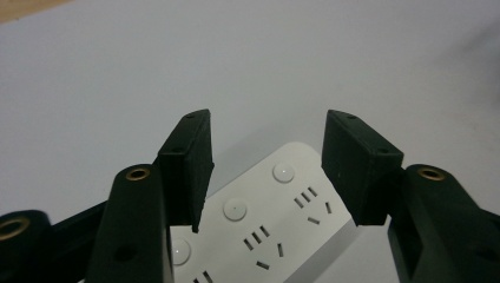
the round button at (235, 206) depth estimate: 16 cm
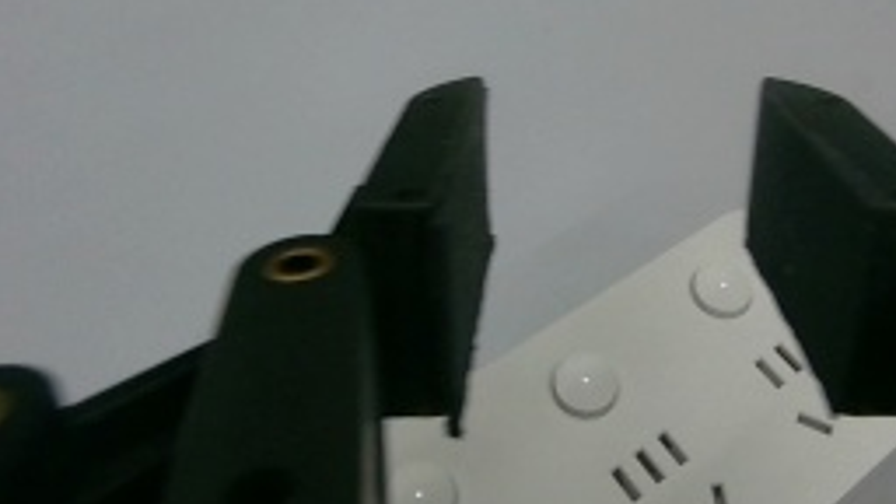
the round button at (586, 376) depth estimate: 17 cm
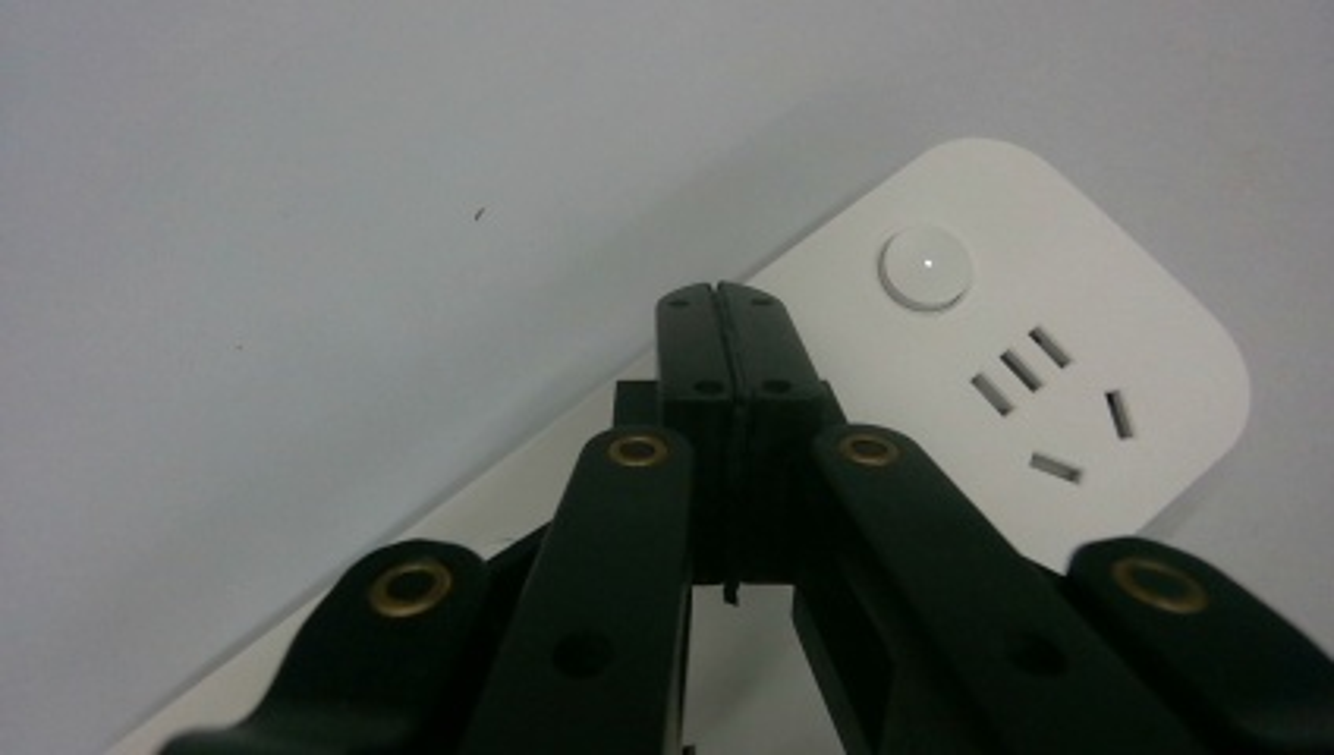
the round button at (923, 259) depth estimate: 11 cm
